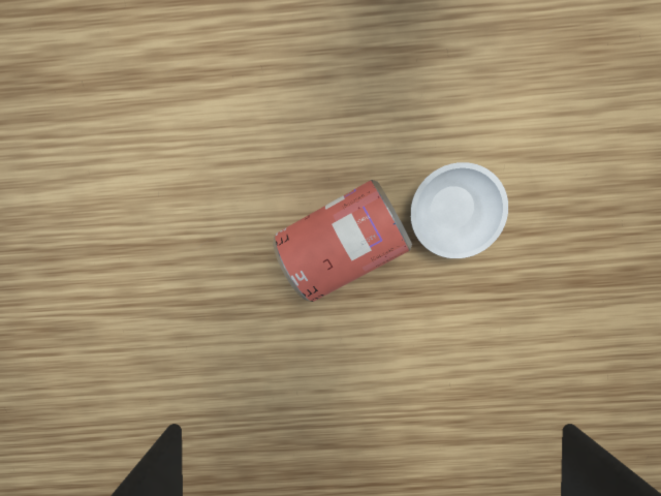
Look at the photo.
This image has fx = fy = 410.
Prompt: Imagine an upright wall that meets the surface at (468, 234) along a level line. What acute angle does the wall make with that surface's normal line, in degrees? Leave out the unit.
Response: 48

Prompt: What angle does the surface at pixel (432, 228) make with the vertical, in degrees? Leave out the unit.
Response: 42

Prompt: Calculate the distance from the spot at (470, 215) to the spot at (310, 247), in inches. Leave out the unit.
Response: 6.7

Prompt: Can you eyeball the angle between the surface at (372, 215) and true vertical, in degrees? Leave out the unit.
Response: 67

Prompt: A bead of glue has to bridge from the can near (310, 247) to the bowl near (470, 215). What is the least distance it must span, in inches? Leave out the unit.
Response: 0.3

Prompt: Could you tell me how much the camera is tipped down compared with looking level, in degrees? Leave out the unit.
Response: 76

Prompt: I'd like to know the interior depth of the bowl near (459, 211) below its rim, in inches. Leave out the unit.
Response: 1.0

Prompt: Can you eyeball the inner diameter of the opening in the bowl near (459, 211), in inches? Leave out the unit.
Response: 3.2

